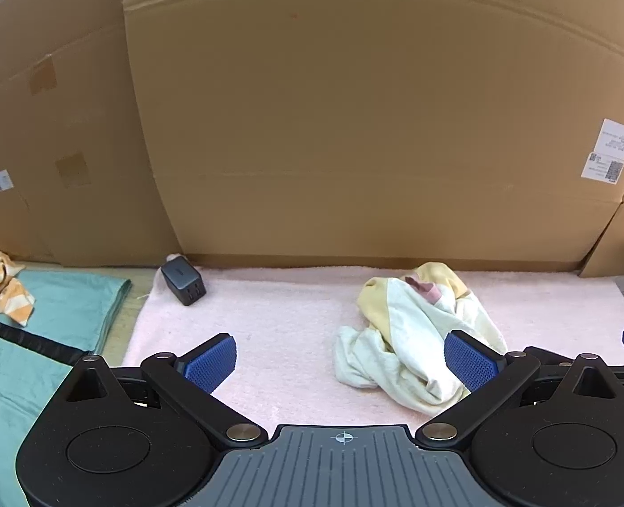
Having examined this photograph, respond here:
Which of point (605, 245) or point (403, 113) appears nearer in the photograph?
point (403, 113)

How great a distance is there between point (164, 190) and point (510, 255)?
0.512 m

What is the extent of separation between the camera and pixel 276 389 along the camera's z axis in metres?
0.368

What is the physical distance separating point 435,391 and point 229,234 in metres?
0.332

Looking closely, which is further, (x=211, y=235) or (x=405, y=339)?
(x=211, y=235)

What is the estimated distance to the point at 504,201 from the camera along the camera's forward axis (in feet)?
1.230

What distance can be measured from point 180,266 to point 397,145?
1.129ft

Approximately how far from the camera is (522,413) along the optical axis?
0.190ft

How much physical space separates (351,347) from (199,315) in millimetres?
221

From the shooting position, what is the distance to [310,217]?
426mm

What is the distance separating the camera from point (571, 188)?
343 millimetres

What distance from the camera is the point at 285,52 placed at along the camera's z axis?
0.931 ft

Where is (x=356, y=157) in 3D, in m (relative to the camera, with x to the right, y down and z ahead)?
(0.048, -0.108, 0.358)

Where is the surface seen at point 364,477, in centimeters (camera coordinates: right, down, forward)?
(0.8, 3.9, 4.8)

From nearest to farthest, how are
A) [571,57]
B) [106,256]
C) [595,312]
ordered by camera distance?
[571,57], [595,312], [106,256]

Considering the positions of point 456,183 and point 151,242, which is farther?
point 151,242

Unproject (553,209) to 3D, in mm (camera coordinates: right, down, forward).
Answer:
(334, -64, 372)

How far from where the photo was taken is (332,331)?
1.392 ft

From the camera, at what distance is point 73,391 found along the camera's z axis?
0.072 m

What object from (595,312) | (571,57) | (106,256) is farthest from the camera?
(106,256)

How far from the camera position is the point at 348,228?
1.429 ft

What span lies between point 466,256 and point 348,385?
25.6 cm

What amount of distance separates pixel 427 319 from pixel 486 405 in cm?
30.3
